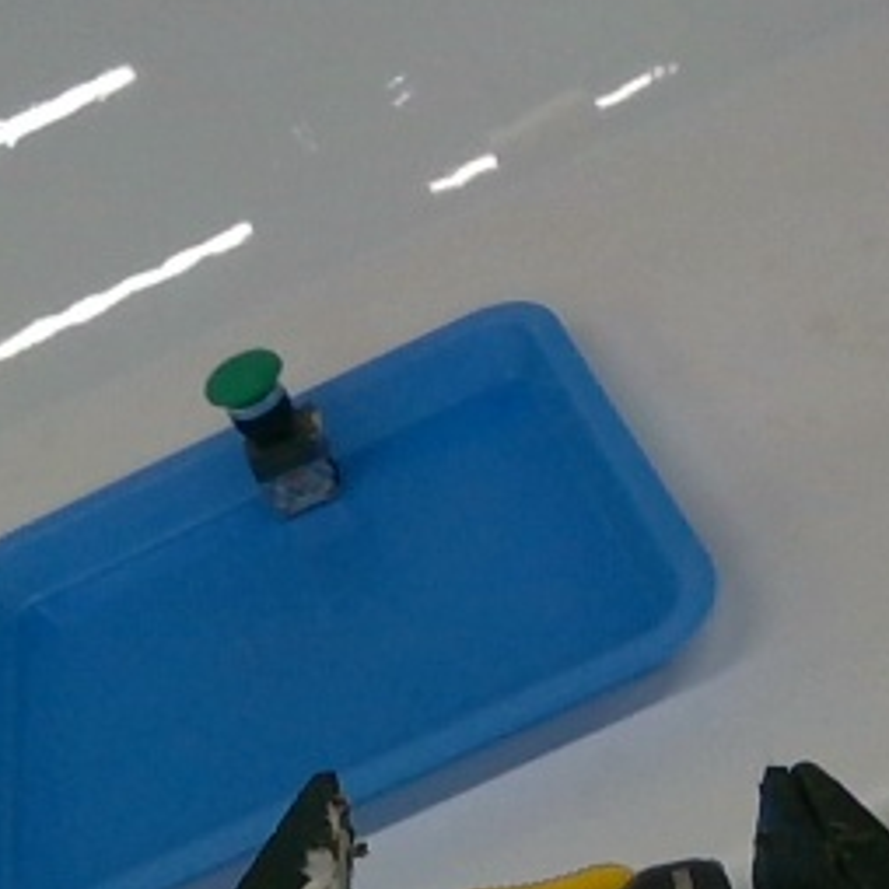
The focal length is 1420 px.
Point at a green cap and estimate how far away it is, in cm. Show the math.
Position in the image: (250, 372)
Endpoints: (207, 399), (282, 361)
Size in the image = √((282 - 207)² + (399 - 361)²) = 84 px
Actual size ≈ 3.7 cm
Depth = focal length × actual size / size in the image = 1420 × 3.7 / 84 = 62.5 cm
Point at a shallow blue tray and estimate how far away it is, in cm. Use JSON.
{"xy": [166, 652], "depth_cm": 62.5}
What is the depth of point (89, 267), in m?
0.84
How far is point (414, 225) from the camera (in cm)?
84.3
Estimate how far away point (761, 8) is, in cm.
83.0
